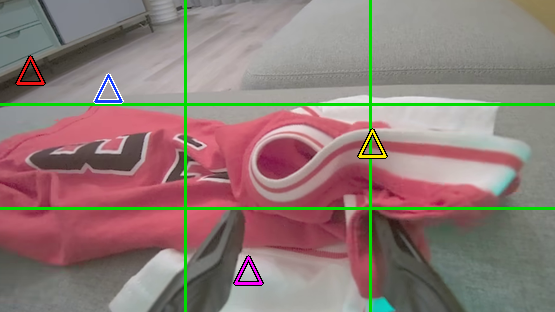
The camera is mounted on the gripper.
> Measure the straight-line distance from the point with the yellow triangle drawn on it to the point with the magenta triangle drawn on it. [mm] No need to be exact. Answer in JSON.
{"estimate_mm": 79}
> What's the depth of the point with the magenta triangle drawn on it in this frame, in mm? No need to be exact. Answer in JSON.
{"estimate_mm": 139}
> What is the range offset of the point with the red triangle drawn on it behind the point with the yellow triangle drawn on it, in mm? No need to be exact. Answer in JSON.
{"estimate_mm": 1849}
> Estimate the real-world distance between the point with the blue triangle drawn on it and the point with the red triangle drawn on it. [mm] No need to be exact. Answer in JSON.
{"estimate_mm": 599}
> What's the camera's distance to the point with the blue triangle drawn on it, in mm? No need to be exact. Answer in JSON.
{"estimate_mm": 1762}
